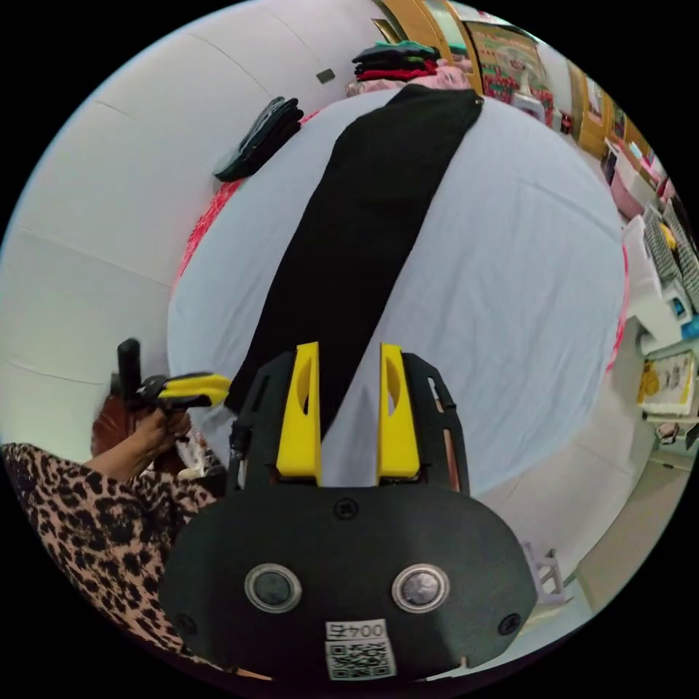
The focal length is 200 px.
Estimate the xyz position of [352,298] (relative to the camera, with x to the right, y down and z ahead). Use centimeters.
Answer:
(0.5, -6.0, 20.8)

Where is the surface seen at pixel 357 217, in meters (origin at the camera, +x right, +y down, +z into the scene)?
(0.011, -0.165, 0.210)

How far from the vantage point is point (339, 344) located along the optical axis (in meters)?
0.210

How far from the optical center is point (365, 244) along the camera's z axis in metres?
0.205

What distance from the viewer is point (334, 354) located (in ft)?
0.694

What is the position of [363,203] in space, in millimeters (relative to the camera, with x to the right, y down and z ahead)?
(19, -186, 208)

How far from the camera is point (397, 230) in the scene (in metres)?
0.195

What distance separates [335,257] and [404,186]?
0.126 meters

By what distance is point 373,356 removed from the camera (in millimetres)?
197

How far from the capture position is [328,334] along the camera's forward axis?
0.706 feet

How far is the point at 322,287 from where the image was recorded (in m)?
0.224

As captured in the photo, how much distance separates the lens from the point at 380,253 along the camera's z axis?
19.8 cm

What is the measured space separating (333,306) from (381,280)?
0.059 metres

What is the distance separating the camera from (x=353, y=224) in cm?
21.2
